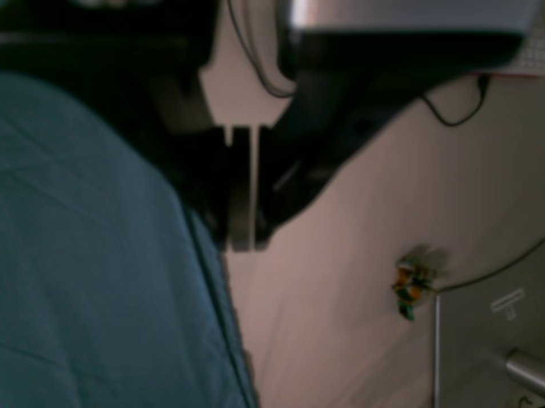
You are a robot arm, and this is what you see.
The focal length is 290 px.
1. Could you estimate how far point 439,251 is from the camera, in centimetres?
45.3 cm
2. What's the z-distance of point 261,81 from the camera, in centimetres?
33.8 cm
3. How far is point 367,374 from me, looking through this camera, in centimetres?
42.5 cm
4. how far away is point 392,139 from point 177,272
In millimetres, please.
326 mm
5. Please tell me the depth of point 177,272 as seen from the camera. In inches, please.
12.4 in
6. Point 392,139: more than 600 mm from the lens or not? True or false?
False
